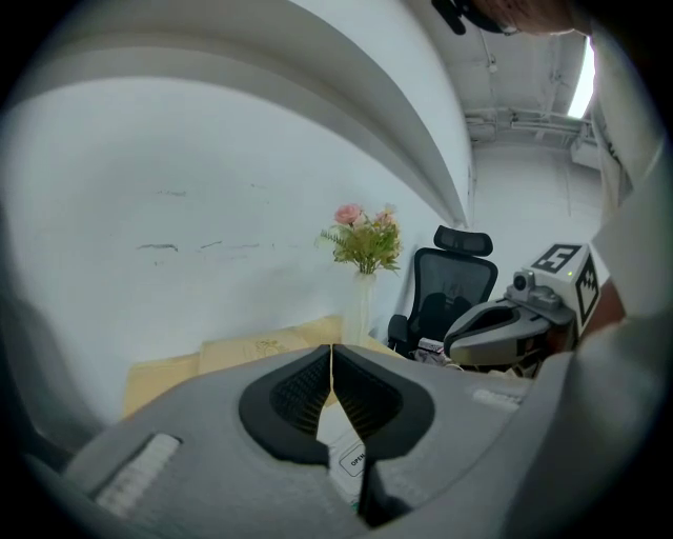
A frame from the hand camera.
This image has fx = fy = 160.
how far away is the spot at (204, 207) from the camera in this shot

~0.244 m.

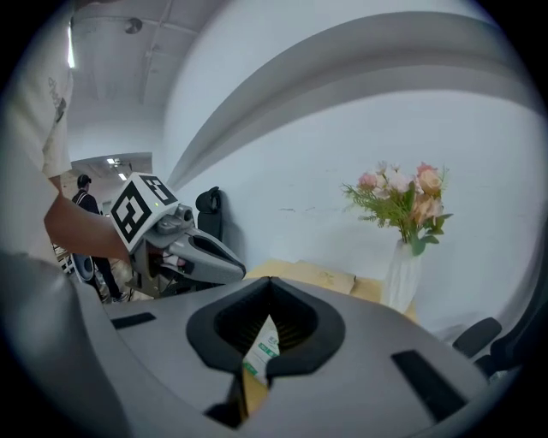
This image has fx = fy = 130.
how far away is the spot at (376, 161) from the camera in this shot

~0.302 m.

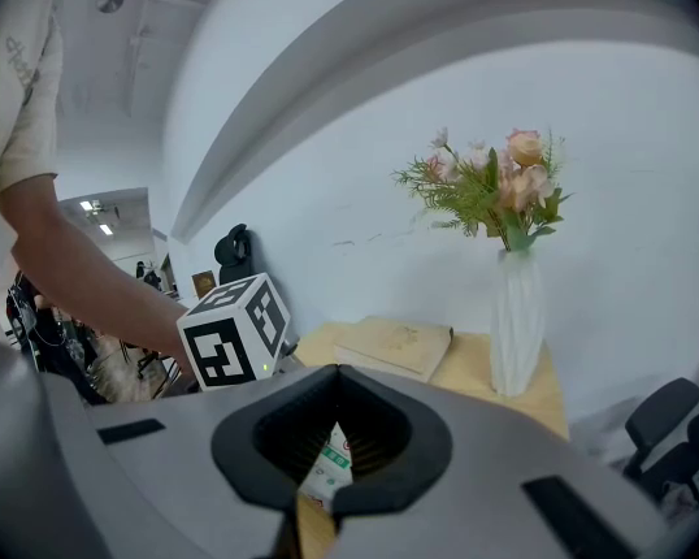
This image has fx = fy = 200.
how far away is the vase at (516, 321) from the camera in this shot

~0.190 m.

